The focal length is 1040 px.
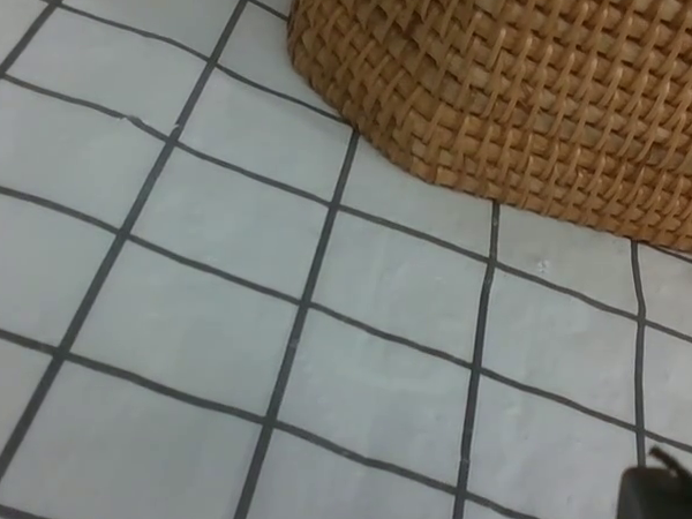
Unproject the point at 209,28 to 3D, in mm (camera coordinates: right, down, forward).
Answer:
(-42, -71, 324)

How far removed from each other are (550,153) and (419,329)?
0.070 metres

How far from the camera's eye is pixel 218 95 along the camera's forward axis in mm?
304

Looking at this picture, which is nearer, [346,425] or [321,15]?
[346,425]

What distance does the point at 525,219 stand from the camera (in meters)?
0.312

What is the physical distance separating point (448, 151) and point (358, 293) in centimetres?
5.6

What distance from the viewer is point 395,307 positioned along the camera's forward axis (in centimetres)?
27.0

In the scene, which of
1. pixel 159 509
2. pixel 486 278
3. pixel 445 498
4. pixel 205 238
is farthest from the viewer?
pixel 486 278

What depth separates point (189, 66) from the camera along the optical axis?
309 mm

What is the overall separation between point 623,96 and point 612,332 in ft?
0.216

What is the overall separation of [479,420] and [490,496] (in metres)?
0.021

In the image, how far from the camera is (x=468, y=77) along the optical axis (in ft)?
0.923

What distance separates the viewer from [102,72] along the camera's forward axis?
295 mm

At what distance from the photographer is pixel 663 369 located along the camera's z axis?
288mm

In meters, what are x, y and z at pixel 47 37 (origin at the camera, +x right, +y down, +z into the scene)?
(-0.083, -0.062, 0.297)

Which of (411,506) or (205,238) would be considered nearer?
(411,506)

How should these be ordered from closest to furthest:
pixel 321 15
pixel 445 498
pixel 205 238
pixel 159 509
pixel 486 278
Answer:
1. pixel 159 509
2. pixel 445 498
3. pixel 205 238
4. pixel 486 278
5. pixel 321 15

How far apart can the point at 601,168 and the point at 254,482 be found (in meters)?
0.144

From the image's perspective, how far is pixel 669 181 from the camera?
305 mm

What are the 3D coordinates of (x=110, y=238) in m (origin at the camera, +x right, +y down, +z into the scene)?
(-0.057, -0.005, 0.254)

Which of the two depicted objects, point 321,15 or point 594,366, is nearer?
point 594,366

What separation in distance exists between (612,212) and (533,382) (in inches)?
2.85

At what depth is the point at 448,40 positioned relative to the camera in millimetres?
278
